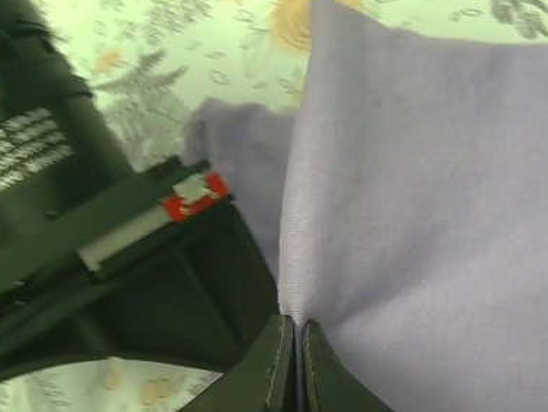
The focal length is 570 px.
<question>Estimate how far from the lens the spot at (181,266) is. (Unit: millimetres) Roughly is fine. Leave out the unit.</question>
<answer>193</answer>
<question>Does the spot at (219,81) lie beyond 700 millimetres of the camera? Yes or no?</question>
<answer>No</answer>
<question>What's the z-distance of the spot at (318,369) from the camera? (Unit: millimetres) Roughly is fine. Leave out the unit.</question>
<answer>102</answer>
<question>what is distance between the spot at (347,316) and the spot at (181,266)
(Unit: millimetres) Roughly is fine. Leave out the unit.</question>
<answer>60</answer>
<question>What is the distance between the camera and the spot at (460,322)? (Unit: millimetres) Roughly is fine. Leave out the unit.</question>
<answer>176</answer>
